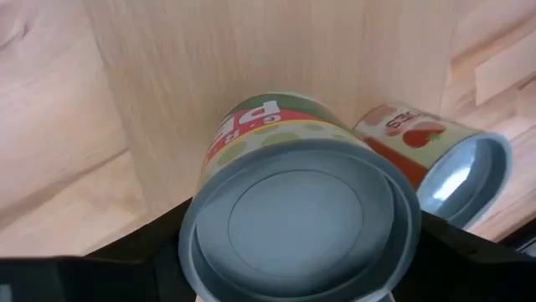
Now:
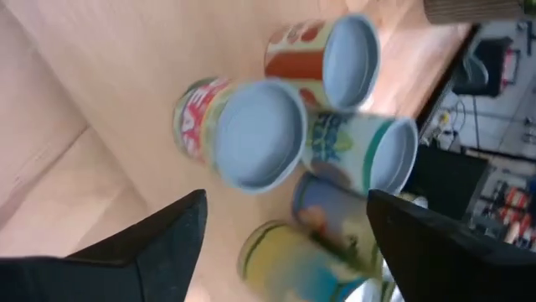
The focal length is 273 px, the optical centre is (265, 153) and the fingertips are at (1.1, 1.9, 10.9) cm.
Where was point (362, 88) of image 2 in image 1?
[461, 213]
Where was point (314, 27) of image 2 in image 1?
[427, 129]
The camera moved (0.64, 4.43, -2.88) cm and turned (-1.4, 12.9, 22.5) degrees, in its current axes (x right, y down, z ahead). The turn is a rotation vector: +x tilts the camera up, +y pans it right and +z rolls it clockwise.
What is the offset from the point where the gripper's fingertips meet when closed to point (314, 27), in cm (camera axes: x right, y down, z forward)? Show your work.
Same point in image 1: (427, 129)
Lens distortion: small
Corrected for the turn = (427, 129) rotated by (1.4, -12.9, -22.5) degrees = (334, 81)
Shift in y = 81 - 27 = 54 px
Pixels from centre = 81 - 153 = -72 px
Depth = (focal length * move down - pixels from centre * move ahead) / shift = (273 * 4.43 - (-72) * (-2.88)) / 54 = (1209.39 - 207.36) / 54 = 1002.03 / 54 = 18.6 cm
Right of the camera = (x - centre x) * depth / focal length = (314 - 265) * 18.6 / 273 = 3.3 cm
Down from the camera = (y - centre y) * depth / focal length = (27 - 153) * 18.6 / 273 = -8.6 cm
Offset = (right, down, depth) - fingertips = (3.3, -8.6, 18.6) - (1.1, 1.9, 10.9) = (2.2, -10.5, 7.7) cm
Between the fingers? no
